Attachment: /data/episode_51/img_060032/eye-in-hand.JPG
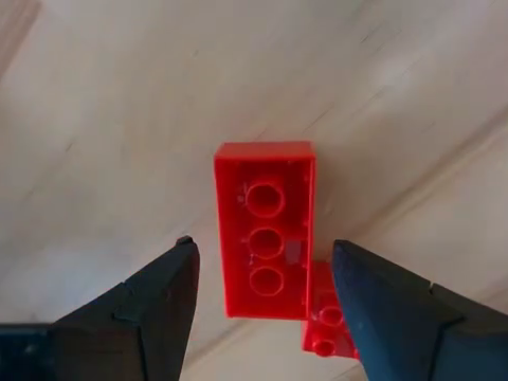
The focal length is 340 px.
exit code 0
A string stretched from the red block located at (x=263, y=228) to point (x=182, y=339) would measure 5.0cm.
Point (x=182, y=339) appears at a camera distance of 8.5cm.
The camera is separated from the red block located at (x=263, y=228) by 12.3cm.
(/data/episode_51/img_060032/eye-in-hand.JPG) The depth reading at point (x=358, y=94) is 12.0cm.
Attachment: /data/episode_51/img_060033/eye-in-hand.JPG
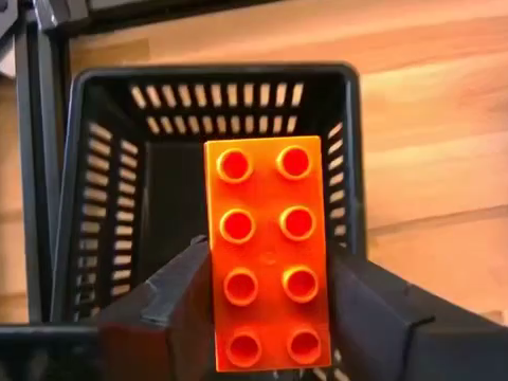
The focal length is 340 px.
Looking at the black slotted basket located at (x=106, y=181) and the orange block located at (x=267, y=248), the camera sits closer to the orange block.
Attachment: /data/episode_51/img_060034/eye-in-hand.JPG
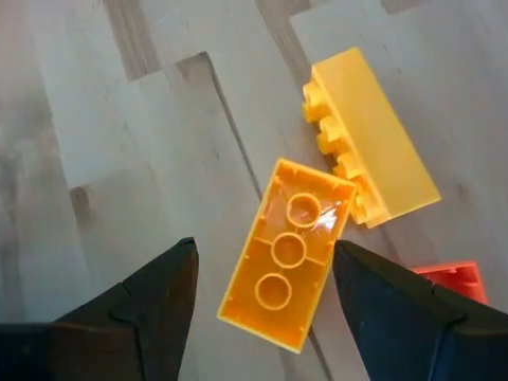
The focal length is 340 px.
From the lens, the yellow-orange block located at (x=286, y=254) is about 12.9cm away.
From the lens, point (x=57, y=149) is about 16.9cm away.
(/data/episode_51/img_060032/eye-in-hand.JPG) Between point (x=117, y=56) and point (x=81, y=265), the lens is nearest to point (x=117, y=56).
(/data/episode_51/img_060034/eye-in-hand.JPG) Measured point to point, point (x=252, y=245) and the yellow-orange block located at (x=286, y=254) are 1.3cm apart.
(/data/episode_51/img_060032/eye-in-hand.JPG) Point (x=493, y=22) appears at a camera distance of 10.9cm.
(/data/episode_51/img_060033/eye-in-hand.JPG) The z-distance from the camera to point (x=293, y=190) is 9.4cm.
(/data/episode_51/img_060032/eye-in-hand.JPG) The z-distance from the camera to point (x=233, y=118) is 12.7cm.
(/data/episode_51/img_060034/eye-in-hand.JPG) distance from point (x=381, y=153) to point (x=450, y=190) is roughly 4.7cm
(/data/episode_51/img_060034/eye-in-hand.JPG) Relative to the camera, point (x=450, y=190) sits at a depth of 14.7cm.
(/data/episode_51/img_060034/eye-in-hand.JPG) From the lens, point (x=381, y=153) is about 12.3cm away.
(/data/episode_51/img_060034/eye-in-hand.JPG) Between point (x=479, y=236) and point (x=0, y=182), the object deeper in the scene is point (x=0, y=182).
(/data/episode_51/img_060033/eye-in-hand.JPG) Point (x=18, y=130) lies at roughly 18.5cm from the camera.
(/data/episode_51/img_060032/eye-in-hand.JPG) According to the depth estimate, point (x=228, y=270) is 13.3cm from the camera.
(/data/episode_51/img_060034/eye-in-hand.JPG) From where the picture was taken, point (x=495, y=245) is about 14.1cm away.
